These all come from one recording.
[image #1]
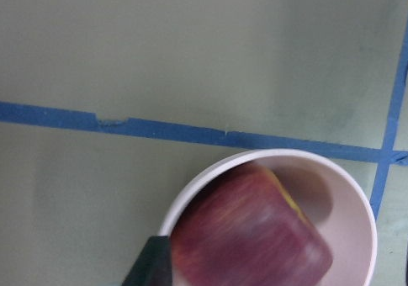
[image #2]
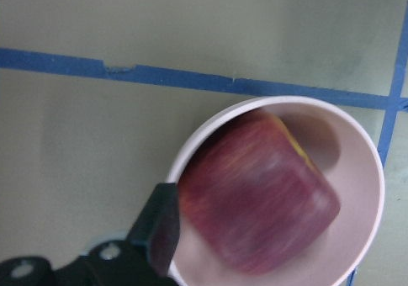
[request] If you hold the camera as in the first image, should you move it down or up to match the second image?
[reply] down
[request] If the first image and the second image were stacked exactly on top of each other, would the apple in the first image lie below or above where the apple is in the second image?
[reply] below
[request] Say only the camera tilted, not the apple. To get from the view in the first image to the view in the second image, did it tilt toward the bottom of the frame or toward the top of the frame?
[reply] toward the bottom of the frame
